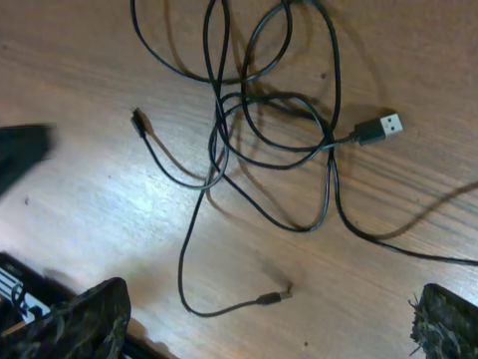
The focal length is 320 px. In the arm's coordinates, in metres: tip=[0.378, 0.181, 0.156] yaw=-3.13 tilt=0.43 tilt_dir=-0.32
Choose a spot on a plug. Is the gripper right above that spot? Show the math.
Plug: at (373, 130)
Going straight down, the gripper lands at: (367, 167)
Offset right in the picture ≈ 0.003 m
Offset up in the picture ≈ 0.029 m
Picture right, in the arm's axes = (cos(yaw), sin(yaw)) = (cos(-3.13), sin(-3.13)) = (-1.000, -0.012)
Picture up, in the arm's axes = (-sin(yaw), cos(yaw)) = (0.012, -1.000)
Move = offset right · picture right + offset up · picture up = 0.003 · (-1.000, -0.012) + 0.029 · (0.012, -1.000) = (-0.003, -0.029) m
New position = tip + move = (0.378, 0.181) + (-0.003, -0.029) = (0.375, 0.152) m
Length of the move = √((-0.003)² + (-0.029)²) = 0.029 m
Lined up (within 0.02 m)? 0.029 ≥ 0.02, so no
